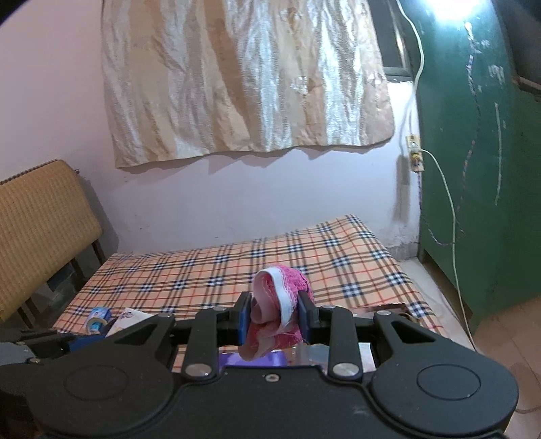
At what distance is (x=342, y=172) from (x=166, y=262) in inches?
30.52

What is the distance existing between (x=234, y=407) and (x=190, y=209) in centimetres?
114.0

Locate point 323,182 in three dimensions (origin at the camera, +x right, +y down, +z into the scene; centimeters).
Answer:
(21.5, -23.6, 104.2)

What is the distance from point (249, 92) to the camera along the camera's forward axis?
2.782 ft

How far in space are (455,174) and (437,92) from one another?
1.047ft

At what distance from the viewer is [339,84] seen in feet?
2.80

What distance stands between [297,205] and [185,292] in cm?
68.3

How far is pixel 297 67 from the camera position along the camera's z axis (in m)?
0.83

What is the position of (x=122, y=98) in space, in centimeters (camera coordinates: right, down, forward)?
(-64.1, -59.4, 81.0)

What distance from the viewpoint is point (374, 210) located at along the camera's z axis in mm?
1089

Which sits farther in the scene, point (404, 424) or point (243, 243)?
point (243, 243)

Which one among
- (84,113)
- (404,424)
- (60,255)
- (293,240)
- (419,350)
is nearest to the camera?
(404,424)

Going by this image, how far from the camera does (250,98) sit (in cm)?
86.1

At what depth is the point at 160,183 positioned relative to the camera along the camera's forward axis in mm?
1058

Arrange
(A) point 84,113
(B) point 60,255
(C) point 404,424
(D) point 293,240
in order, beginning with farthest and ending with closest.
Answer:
(A) point 84,113, (B) point 60,255, (D) point 293,240, (C) point 404,424

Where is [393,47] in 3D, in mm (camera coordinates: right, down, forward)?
(526, -831, 774)

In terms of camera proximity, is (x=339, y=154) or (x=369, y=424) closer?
(x=369, y=424)

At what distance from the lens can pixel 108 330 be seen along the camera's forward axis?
27.7 centimetres

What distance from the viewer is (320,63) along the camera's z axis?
0.81 meters

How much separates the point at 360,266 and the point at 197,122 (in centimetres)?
84.3

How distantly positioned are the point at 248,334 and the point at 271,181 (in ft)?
3.18

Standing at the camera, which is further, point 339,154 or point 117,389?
point 339,154

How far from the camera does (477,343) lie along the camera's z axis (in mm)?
634
